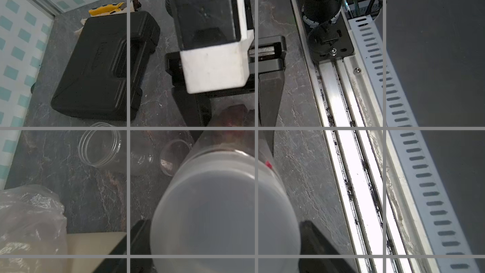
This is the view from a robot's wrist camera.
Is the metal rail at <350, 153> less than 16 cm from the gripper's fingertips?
No
